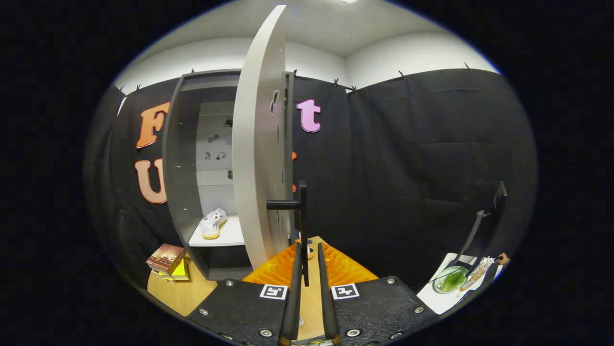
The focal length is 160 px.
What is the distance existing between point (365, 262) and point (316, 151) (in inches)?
43.90

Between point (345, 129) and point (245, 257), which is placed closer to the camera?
point (245, 257)

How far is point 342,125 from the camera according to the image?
1088 mm

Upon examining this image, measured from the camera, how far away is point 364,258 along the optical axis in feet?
3.671

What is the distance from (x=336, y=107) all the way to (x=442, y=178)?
908 mm

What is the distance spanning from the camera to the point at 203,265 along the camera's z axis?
1.198 ft

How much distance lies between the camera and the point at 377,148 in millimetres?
996

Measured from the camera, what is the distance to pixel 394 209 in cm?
91.5

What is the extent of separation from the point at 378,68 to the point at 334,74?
43.0cm

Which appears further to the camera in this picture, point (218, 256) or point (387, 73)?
point (387, 73)

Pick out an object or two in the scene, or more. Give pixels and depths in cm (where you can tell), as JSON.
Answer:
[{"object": "cabinet", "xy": [182, 192], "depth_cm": 37.6}, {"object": "door handle", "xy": [302, 226]}]

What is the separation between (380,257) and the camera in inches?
38.92

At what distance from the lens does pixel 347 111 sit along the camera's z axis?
109.6 cm

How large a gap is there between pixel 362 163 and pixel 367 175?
0.351ft

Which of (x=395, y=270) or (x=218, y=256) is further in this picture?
(x=395, y=270)

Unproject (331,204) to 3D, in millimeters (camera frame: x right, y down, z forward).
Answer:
(147, 209, 1115)

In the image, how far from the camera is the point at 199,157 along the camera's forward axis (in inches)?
21.73

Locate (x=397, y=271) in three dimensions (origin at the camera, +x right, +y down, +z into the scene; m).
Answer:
(0.641, 0.788, 0.840)
